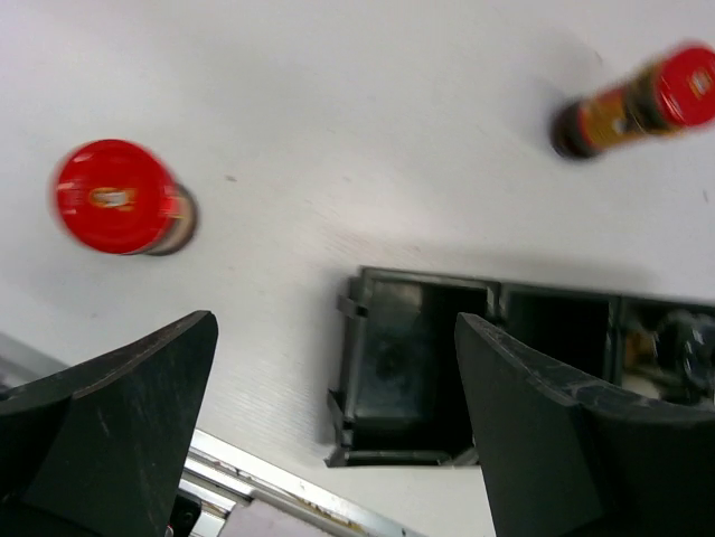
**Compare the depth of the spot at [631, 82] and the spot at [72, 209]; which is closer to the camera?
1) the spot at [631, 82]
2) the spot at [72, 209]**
2) the spot at [72, 209]

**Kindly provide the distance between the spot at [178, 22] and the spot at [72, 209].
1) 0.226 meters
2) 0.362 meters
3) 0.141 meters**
1) 0.226 meters

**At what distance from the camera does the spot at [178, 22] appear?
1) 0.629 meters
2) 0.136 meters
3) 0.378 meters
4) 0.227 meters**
3) 0.378 meters

